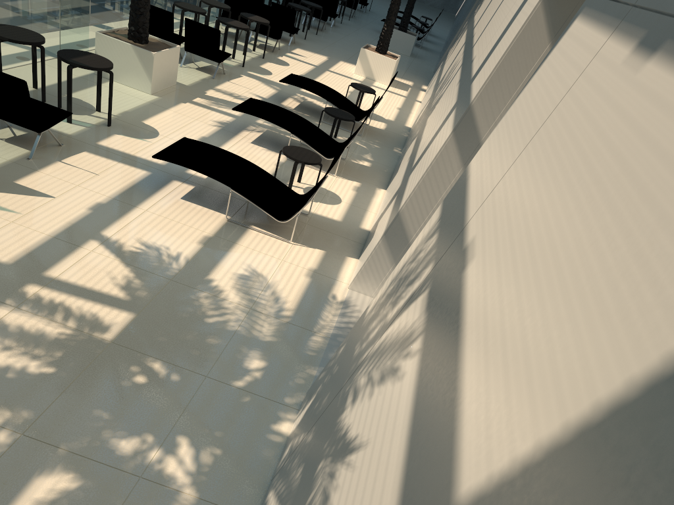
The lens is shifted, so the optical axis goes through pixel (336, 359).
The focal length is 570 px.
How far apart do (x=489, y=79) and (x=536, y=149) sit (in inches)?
125

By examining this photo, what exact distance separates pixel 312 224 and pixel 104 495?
15.8 feet

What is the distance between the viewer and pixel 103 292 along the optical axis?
5.13 metres

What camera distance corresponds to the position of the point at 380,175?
9690 millimetres

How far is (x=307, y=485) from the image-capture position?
286cm

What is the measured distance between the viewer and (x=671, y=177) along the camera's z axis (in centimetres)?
121

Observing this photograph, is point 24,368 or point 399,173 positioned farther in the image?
point 399,173

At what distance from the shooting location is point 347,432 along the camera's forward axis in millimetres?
2682

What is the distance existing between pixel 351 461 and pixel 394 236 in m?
4.04

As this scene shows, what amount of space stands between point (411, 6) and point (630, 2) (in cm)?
2057

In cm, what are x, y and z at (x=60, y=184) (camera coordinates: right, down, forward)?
(-308, -195, 639)

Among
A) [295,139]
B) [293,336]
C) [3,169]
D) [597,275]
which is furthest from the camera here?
[295,139]

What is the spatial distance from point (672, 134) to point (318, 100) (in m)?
12.1

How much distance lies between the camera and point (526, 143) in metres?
2.50

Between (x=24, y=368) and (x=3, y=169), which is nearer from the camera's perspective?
(x=24, y=368)

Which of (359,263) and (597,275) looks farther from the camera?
(359,263)

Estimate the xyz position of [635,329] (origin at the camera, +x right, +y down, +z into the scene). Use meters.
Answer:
(0.54, -0.05, 1.04)

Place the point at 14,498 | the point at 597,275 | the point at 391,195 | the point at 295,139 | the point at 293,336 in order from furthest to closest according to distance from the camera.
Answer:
the point at 295,139
the point at 391,195
the point at 293,336
the point at 14,498
the point at 597,275

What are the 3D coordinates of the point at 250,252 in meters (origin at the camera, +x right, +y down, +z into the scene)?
(-0.97, -1.19, 6.42)

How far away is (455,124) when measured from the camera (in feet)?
17.5

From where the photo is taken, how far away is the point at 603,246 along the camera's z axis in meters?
1.33

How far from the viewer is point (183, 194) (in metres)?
7.06

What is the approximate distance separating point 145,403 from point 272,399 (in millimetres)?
990
